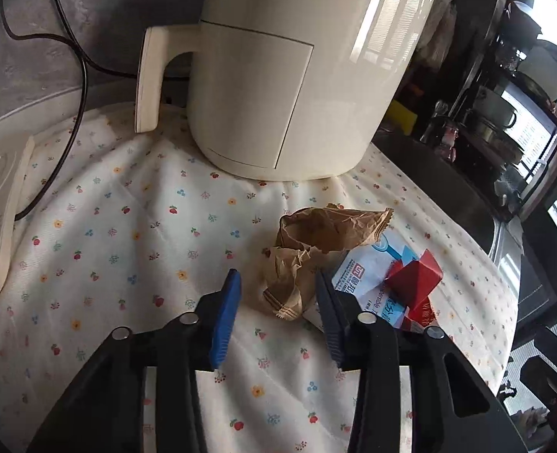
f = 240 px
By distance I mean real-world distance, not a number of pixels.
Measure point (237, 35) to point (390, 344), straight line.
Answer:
19.1 centimeters.
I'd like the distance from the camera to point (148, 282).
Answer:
13.2 centimeters.
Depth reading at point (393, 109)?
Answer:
48.0 centimeters.
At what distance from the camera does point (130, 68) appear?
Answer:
22.8 centimeters.
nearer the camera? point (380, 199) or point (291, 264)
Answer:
Point (291, 264).
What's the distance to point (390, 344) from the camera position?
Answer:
6.3 centimeters.
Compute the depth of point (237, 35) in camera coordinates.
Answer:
12.2 centimeters.
